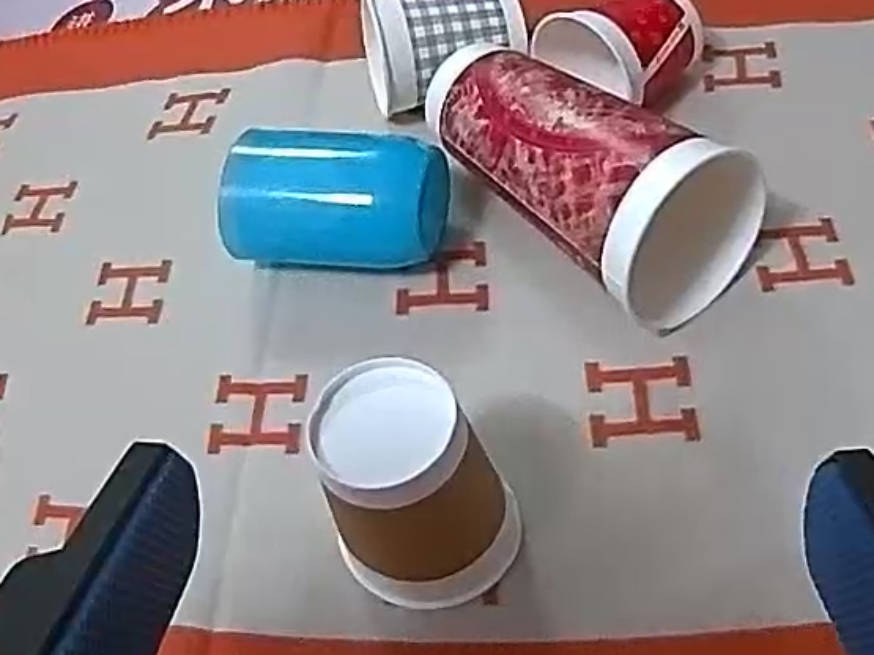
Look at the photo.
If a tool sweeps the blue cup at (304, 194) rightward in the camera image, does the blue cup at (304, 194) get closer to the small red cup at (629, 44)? yes
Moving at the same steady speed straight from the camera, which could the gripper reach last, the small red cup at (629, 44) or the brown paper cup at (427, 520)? the small red cup
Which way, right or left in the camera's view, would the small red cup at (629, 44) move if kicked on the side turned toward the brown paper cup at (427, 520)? right
